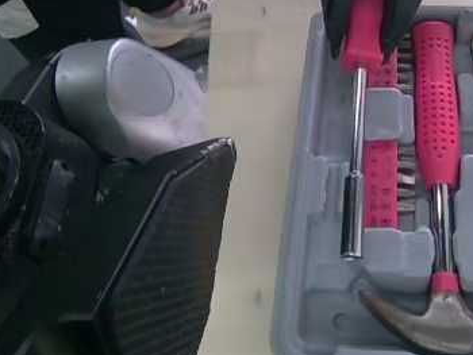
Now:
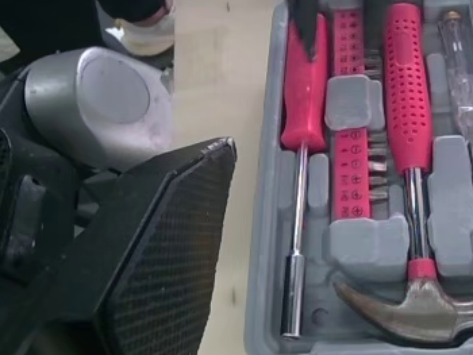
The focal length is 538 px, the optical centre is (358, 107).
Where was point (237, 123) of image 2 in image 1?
[268, 126]
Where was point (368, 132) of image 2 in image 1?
[398, 145]
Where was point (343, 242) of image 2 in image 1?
[370, 250]
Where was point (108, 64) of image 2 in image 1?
[137, 56]
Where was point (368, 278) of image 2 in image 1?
[392, 288]
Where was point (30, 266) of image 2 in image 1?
[54, 249]
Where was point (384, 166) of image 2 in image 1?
[412, 179]
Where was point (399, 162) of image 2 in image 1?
[427, 177]
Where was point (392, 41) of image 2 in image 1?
[426, 58]
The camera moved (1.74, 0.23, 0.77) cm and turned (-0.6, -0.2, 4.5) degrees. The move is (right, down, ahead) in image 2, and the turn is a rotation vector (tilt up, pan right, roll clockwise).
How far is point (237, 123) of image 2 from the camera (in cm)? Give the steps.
In image 1: (268, 126)
Lens distortion: small
Corrected for the turn = (268, 126) rotated by (0.6, 0.2, -4.5) degrees = (272, 127)
Parallax in x = 272 - 237 = 35 px
Pixels from centre = 272 - 358 = -86 px
Depth = (focal length * move right - pixels from centre * move ahead) / parallax = (538 * 1.74 - (-86) * 0.77) / 35 = (936.12 - (-66.22)) / 35 = 1002.34 / 35 = 28.6 cm
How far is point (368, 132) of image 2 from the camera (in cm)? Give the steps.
In image 1: (398, 145)
Lens distortion: small
Corrected for the turn = (398, 145) rotated by (0.6, 0.2, -4.5) degrees = (402, 136)
Parallax in x = 402 - 368 = 34 px
Pixels from centre = 402 - 358 = 44 px
Depth = (focal length * move right - pixels from centre * move ahead) / parallax = (538 * 1.74 - 44 * 0.77) / 34 = (936.12 - 33.88) / 34 = 902.24 / 34 = 26.5 cm
